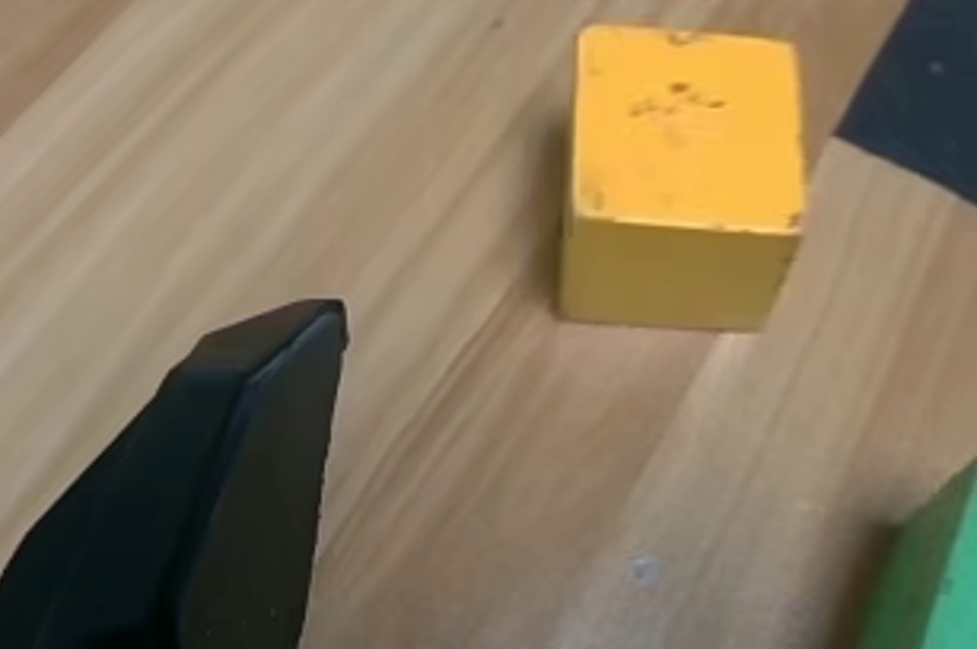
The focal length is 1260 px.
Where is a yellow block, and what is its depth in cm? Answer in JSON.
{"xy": [688, 154], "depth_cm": 20.6}
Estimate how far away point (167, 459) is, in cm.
8.9
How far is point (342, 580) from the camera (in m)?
0.206
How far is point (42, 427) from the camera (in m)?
0.213
